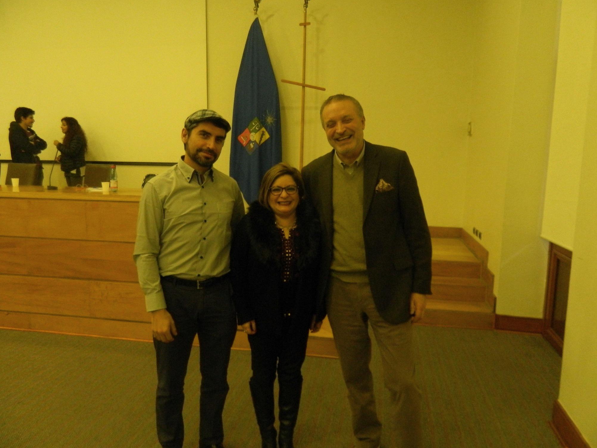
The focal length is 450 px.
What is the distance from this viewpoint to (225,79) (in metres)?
5.40

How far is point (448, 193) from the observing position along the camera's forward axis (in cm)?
499

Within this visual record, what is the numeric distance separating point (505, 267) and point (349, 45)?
3007 mm

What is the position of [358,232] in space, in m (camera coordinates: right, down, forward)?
(0.23, 0.03, 1.70)

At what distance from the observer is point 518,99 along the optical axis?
10.5ft

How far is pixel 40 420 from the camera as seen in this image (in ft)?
7.20

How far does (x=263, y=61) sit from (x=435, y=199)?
8.16 ft

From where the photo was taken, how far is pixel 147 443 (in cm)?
202

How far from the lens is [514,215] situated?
3.31 meters

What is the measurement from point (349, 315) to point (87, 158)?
17.1 feet

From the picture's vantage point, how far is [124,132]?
5.75 meters

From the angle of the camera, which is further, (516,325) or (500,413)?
(516,325)

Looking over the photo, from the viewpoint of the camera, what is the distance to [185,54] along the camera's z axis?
542 cm

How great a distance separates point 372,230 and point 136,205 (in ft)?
6.22

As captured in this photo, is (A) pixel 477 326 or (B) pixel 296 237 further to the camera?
(A) pixel 477 326

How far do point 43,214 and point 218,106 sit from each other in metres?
2.84

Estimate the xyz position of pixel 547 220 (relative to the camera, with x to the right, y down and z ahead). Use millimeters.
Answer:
(1767, -23, 3163)

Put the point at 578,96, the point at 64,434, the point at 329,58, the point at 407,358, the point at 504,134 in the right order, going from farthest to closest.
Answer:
1. the point at 329,58
2. the point at 504,134
3. the point at 578,96
4. the point at 64,434
5. the point at 407,358

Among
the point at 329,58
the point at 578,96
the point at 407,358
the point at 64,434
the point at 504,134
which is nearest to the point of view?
the point at 407,358

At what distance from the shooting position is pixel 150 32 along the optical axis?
549cm

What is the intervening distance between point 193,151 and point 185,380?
1.53 metres

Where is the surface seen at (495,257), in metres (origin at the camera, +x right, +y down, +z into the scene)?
(1.54, 0.26, 3.49)

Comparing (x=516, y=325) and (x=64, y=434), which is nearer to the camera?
(x=64, y=434)
